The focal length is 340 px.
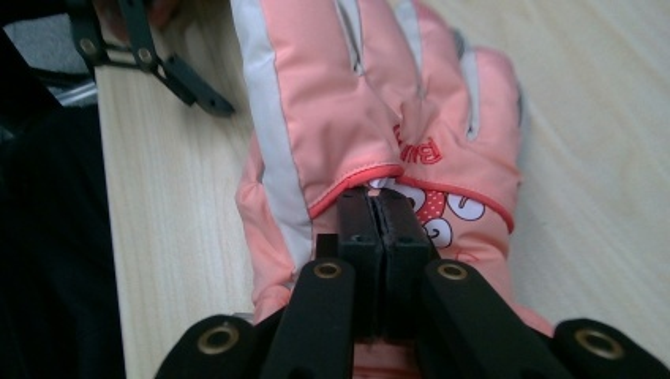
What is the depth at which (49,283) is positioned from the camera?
254 millimetres

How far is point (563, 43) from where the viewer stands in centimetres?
18.4

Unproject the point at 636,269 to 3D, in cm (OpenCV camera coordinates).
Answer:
(12.4, 3.3, 14.1)

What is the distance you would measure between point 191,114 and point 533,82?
0.191 m

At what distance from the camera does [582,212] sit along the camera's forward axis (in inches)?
5.97

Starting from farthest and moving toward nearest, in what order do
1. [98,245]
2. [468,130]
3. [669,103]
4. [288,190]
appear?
[98,245] → [669,103] → [468,130] → [288,190]

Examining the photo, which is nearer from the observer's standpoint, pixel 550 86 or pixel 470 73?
pixel 470 73

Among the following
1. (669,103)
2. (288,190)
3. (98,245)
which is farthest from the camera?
(98,245)

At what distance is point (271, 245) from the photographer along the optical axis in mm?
124

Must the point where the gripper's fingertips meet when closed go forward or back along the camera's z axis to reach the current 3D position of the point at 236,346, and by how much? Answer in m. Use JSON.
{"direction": "back", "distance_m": 0.058}

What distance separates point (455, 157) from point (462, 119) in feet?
0.071

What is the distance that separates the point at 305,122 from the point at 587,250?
0.132 metres

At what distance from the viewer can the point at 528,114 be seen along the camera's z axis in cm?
17.2

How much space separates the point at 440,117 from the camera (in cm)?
13.7

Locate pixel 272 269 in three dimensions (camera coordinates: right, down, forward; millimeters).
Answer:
(-22, 28, 120)

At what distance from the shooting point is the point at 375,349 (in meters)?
0.080

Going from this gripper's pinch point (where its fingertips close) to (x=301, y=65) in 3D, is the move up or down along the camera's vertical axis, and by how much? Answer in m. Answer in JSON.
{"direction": "up", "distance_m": 0.046}

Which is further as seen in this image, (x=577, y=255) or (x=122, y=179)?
(x=122, y=179)

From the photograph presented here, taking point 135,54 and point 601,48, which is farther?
point 601,48

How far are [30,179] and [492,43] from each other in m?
0.360

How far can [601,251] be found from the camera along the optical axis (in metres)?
0.145

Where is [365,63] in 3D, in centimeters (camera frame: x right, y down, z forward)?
(1.2, -4.6, 12.7)

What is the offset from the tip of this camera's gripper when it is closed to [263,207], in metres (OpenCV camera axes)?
(-0.035, 0.000, 0.013)

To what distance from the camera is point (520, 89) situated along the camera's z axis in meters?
0.172

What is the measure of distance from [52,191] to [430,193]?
312 mm

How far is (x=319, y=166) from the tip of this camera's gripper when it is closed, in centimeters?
2.0

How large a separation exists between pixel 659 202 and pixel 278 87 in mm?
169
